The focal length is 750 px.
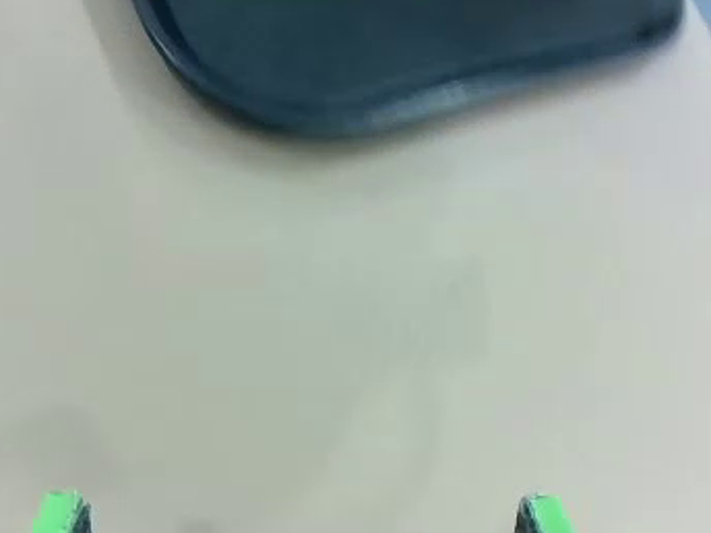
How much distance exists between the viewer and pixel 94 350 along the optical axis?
0.212m

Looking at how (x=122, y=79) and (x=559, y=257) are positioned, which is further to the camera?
(x=559, y=257)

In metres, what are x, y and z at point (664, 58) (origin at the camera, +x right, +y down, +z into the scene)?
(0.151, -0.101, 0.333)

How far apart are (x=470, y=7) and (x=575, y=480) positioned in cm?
19.1

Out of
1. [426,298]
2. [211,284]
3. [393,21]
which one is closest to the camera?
[211,284]

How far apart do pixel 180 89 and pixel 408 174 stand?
8.5 centimetres

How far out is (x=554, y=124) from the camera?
0.296m

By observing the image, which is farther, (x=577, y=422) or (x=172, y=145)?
(x=577, y=422)

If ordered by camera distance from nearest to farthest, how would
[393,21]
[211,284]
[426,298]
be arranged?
[211,284] → [426,298] → [393,21]

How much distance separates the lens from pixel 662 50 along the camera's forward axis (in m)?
0.327

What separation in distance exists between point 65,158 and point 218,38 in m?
0.069

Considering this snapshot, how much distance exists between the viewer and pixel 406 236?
25.8 cm

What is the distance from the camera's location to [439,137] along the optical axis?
0.897ft

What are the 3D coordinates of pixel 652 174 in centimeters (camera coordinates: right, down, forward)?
(13.1, -4.1, 31.0)

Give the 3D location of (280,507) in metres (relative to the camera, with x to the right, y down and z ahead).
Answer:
(-0.023, 0.074, 0.219)

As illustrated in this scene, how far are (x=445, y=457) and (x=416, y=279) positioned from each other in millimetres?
61

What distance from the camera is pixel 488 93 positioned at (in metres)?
0.278

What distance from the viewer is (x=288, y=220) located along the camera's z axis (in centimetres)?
24.4

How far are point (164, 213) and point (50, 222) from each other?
1.42 inches

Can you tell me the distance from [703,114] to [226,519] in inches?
11.23

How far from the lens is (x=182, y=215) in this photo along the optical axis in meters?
0.232

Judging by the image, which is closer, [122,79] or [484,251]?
[122,79]

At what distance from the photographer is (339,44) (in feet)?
0.875
